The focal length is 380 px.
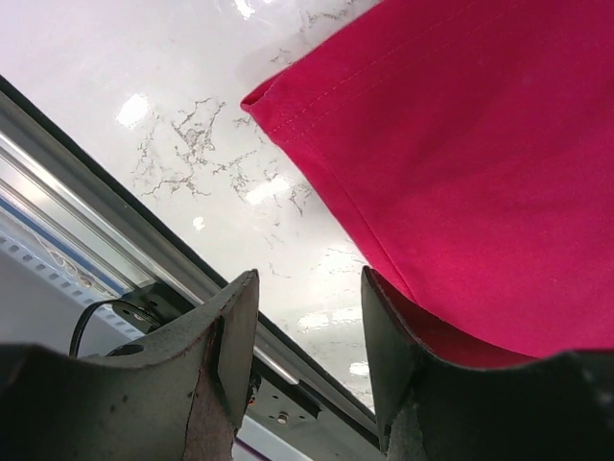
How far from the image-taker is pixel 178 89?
15.2 cm

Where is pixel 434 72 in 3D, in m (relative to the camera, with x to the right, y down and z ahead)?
(0.039, -0.051, 0.119)

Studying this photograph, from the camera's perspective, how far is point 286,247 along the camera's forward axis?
203 millimetres

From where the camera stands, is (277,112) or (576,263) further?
(576,263)

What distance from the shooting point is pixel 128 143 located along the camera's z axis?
0.18m

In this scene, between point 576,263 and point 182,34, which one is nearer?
point 182,34

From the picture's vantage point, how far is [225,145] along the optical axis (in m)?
0.17

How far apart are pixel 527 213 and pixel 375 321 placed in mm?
79

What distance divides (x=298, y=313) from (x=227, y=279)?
0.05m

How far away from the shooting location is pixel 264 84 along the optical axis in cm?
13.7

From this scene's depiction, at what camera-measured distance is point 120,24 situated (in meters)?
0.14

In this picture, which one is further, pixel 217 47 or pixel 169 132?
pixel 169 132

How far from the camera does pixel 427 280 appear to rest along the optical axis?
7.25 inches

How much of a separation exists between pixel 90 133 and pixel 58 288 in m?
0.19

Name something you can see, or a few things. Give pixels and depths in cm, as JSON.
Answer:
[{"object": "red cloth", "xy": [480, 144], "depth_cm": 13.2}]

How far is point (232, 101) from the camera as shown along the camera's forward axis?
0.15m

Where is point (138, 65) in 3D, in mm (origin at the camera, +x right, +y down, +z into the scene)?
(-69, -66, 149)

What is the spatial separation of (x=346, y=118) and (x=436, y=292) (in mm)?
102
